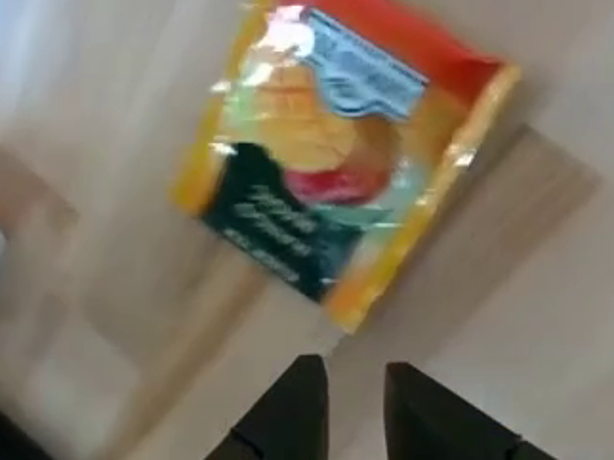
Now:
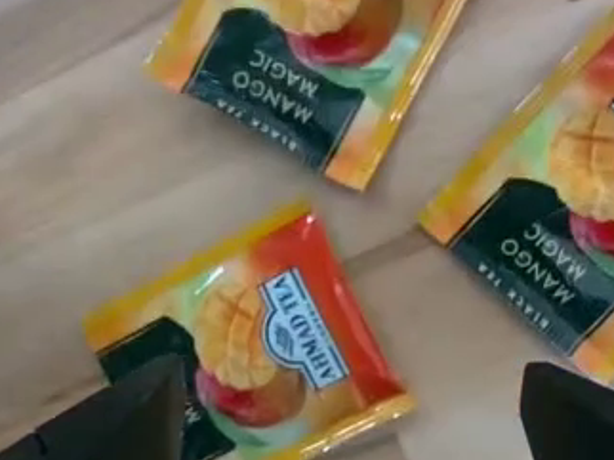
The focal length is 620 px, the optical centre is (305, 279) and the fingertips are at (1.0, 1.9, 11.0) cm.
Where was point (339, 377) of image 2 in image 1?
[421, 92]
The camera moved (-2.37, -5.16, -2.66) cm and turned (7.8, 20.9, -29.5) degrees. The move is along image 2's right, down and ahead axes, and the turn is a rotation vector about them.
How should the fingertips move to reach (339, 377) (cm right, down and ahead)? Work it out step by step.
In image 1: (421, 92)
Lens distortion: small
With the camera's turn undone = (421, 92) rotated by (-7.8, -20.9, 29.5) degrees = (255, 202)
Parallax in y = 202 - 377 = -175 px
Pixels from centre = 202 - 279 = -77 px
Depth = (focal length * move down - pixels from centre * move ahead) / parallax = (620 * (-5.16) - (-77) * (-2.66)) / (-175) = (-3199.2 - 204.82) / (-175) = -3404.02 / (-175) = 19.5 cm
Right of the camera = (x - centre x) * depth / focal length = (339 - 305) * 19.5 / 620 = 1.1 cm
Down from the camera = (y - centre y) * depth / focal length = (377 - 279) * 19.5 / 620 = 3.1 cm
Offset = (right, down, depth) - fingertips = (1.1, 3.1, 19.5) - (1.0, 1.9, 11.0) = (0.1, 1.2, 8.5) cm
Between the fingers? no
